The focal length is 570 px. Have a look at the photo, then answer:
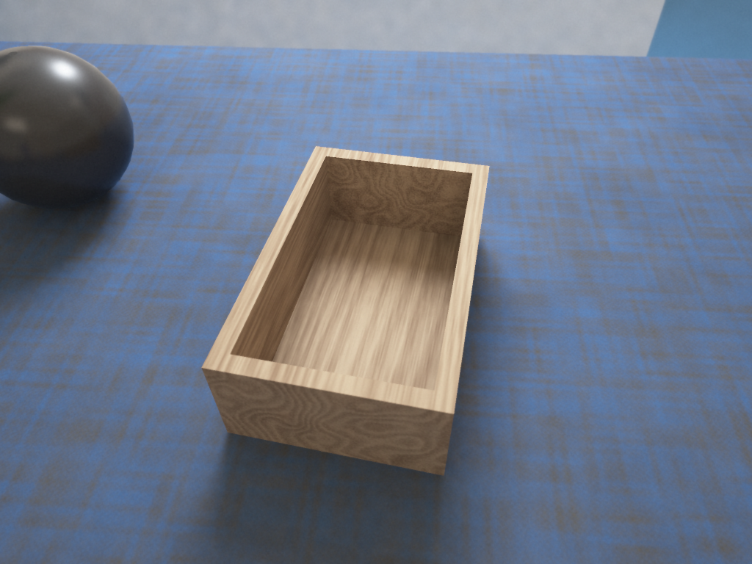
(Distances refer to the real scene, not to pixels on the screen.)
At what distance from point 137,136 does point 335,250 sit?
143 millimetres

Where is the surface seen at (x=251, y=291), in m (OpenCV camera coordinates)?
(-0.038, 0.003, 0.177)

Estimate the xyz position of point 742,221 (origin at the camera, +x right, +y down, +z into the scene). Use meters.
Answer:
(0.159, -0.026, 0.249)

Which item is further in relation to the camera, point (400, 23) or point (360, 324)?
point (400, 23)

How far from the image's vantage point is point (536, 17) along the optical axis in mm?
639

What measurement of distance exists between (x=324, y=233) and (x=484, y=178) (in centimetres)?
7.0

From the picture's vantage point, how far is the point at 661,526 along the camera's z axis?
0.528 ft

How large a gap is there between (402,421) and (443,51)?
0.609 m

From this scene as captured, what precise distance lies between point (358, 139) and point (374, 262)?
0.094m

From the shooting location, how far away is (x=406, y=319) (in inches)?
8.26

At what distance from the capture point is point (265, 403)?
0.164m

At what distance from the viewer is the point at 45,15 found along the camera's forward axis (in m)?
0.684

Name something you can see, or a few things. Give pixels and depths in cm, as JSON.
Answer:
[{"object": "ball", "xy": [59, 128], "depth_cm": 21.9}]

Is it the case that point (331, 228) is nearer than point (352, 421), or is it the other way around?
point (352, 421)

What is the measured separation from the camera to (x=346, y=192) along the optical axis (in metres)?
0.237

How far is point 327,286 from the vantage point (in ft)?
0.729

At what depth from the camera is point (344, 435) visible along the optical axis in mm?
167

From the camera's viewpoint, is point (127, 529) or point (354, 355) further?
point (354, 355)
